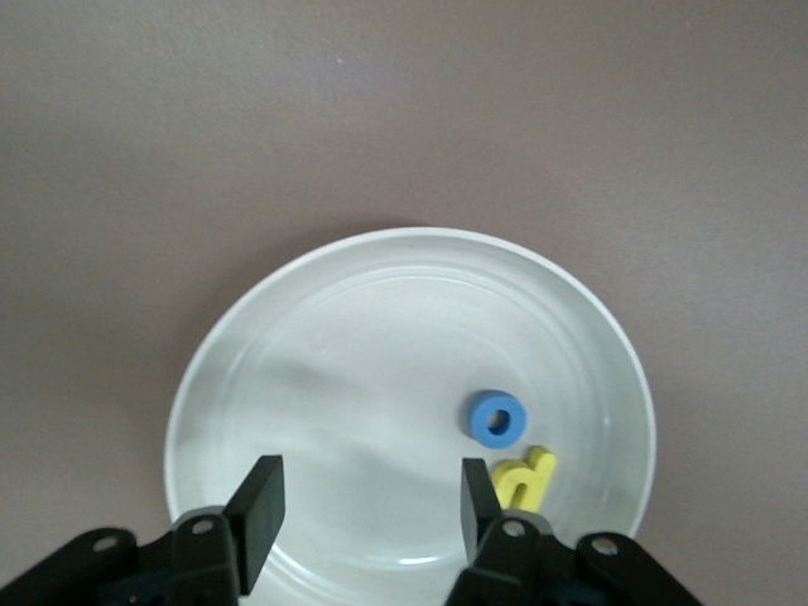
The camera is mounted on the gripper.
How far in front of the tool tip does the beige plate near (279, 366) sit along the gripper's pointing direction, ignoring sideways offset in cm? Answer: About 4.2 cm
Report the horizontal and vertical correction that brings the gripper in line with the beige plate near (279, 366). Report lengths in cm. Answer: Left 4.1 cm, then up 3.0 cm
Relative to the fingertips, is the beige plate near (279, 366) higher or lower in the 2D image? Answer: Higher
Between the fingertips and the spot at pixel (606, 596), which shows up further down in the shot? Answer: The spot at pixel (606, 596)
